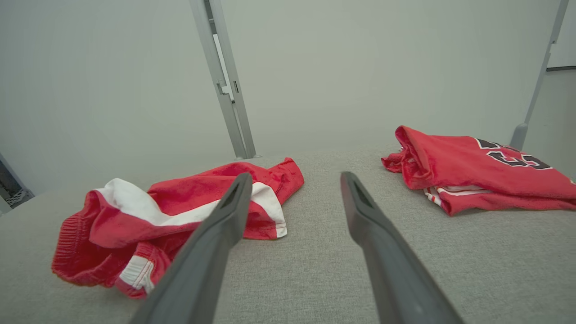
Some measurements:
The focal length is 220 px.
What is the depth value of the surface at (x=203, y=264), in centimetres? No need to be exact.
6 centimetres

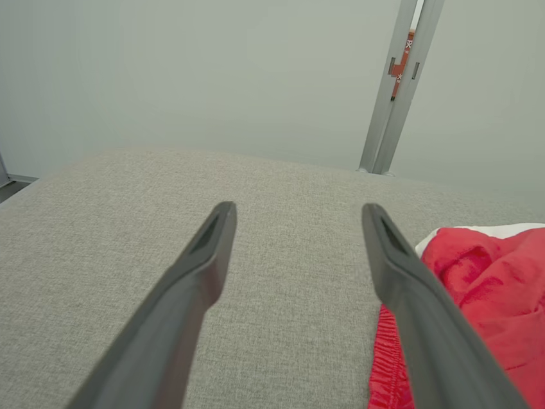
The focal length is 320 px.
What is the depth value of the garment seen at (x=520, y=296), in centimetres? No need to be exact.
20 centimetres

